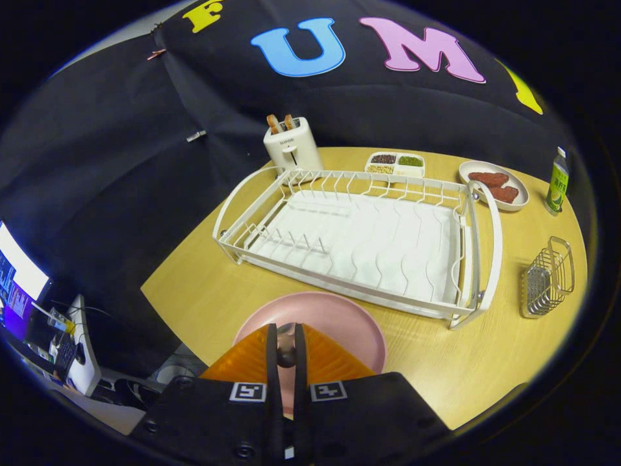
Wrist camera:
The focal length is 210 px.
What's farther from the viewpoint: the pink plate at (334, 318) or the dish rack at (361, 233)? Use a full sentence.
Of the two, the pink plate at (334, 318) and the dish rack at (361, 233), the farther is the dish rack.

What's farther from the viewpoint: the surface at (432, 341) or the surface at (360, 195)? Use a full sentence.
Of the two, the surface at (432, 341) and the surface at (360, 195), the farther is the surface at (360, 195).

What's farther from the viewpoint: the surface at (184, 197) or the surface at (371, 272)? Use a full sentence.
Of the two, the surface at (184, 197) and the surface at (371, 272), the farther is the surface at (184, 197).

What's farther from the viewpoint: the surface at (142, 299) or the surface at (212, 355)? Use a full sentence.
Of the two, the surface at (142, 299) and the surface at (212, 355), the farther is the surface at (142, 299).

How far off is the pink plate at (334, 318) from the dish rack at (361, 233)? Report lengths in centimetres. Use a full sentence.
Going straight from the dish rack at (361, 233) to the pink plate at (334, 318) covers 17.1 cm.

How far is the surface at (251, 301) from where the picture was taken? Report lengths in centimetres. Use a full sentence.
In camera coordinates, the surface at (251, 301) has a depth of 30.2 cm.

